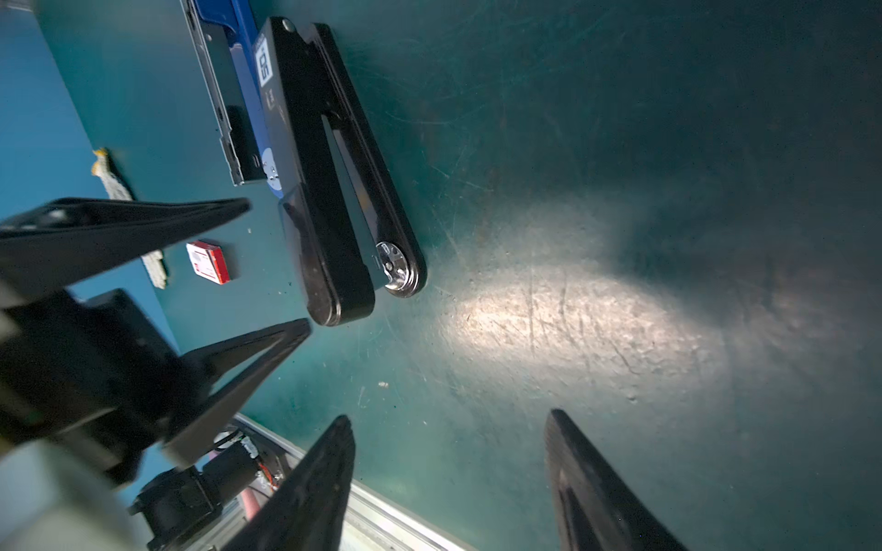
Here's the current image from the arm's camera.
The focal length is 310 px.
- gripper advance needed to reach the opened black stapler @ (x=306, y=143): 3.8 inches
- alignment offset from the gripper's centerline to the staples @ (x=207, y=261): left 10.4 inches / down 3.1 inches
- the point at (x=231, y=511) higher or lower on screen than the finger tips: lower
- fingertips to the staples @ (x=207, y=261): 14.6 inches
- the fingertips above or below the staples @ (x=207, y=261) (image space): below
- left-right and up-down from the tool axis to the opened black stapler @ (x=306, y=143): left 2.6 inches / up 2.5 inches
